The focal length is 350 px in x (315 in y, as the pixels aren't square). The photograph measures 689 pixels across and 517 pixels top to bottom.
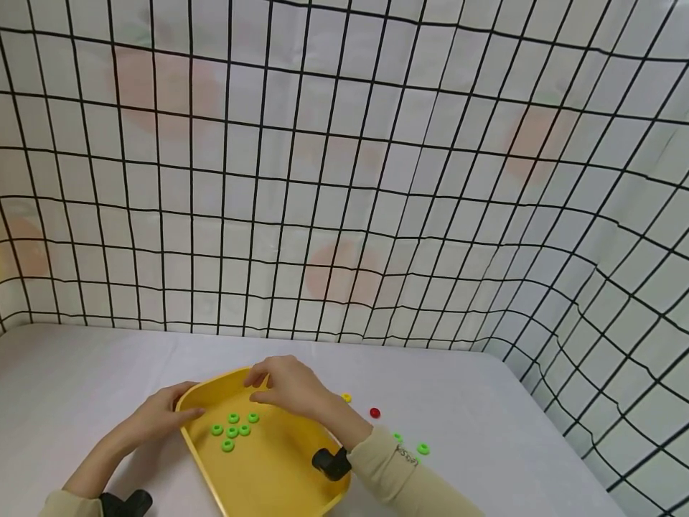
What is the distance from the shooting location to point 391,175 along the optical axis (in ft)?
1.926

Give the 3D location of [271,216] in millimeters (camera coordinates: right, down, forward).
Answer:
(-127, -80, 588)

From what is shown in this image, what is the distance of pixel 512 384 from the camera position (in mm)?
746

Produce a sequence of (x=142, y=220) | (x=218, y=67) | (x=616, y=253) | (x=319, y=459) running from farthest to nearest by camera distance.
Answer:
(x=616, y=253) → (x=142, y=220) → (x=218, y=67) → (x=319, y=459)

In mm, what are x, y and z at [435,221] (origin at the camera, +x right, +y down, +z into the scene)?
(159, -73, 642)

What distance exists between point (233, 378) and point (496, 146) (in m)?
0.594

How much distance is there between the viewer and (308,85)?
50.1 centimetres

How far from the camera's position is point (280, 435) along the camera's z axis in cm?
50.7

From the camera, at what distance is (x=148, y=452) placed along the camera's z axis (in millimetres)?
445

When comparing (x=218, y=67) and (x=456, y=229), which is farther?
(x=456, y=229)

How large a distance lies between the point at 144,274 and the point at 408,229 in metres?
0.488

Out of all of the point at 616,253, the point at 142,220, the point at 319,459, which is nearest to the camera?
the point at 319,459

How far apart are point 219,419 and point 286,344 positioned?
225mm

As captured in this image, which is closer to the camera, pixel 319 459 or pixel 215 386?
pixel 319 459

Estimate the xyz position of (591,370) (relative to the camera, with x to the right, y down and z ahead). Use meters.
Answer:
(0.405, 0.208, 0.634)

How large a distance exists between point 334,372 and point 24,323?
1.983 ft

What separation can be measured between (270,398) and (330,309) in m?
0.287

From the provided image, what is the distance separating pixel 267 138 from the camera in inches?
20.70

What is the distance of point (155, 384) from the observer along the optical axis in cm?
55.5

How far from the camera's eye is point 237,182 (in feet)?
1.805

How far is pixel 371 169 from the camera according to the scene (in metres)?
0.579

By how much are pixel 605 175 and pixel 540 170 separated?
4.54 inches

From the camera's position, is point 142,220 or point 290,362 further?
point 142,220
